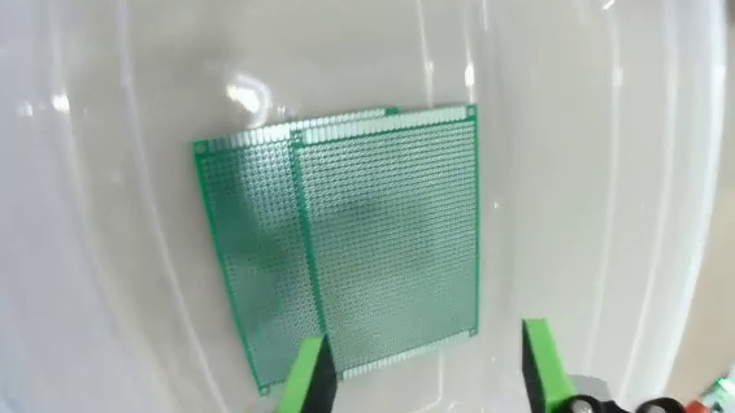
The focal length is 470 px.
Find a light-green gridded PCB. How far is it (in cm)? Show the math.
Position in the image: (343, 217)
Opposite edges: (222, 268), (477, 217)
Span in the image = sqrt((477 - 222)**2 + (268 - 217)**2) = 260 px
Real span ~ 11.6 cm
Distance = focal length * real span / span in the image = 470 * 11.6 / 260 = 21.0 cm
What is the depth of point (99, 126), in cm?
14.5
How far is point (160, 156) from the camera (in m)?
0.16
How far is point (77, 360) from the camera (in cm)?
16.7
